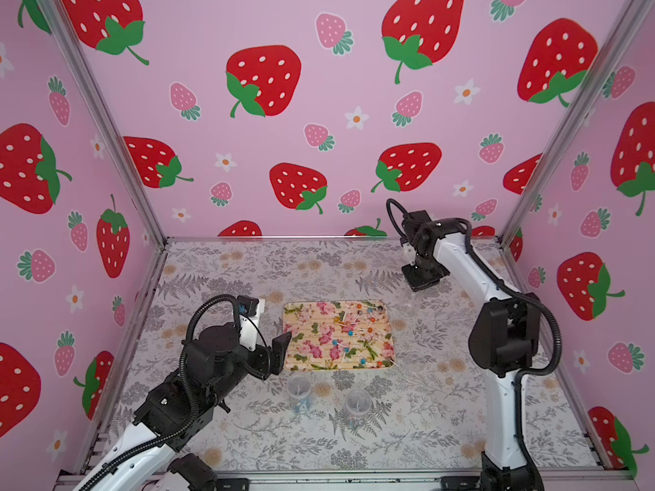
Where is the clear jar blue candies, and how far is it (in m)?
(300, 395), 0.794 m
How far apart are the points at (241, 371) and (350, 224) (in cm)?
75.9
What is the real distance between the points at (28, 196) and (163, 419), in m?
0.532
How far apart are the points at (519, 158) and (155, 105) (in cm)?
101.4
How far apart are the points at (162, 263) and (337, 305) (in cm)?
59.9
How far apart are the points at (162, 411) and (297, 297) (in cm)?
62.2
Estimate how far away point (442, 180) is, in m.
1.107
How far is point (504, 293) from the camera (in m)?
0.598
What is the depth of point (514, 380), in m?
0.612
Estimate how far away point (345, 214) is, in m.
1.193
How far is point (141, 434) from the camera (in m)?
0.482
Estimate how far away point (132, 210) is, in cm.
112.0
